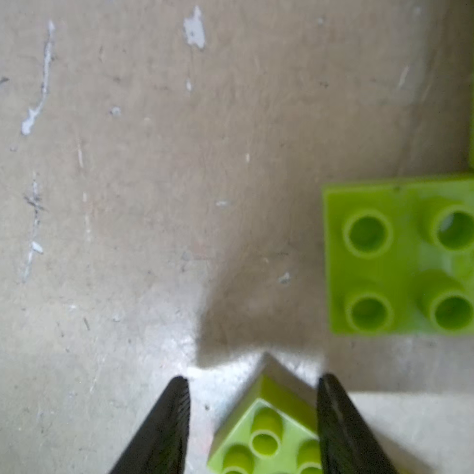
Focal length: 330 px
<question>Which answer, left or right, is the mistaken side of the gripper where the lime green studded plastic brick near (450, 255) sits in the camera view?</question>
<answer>left</answer>
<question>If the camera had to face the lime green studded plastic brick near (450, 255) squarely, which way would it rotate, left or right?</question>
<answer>right</answer>
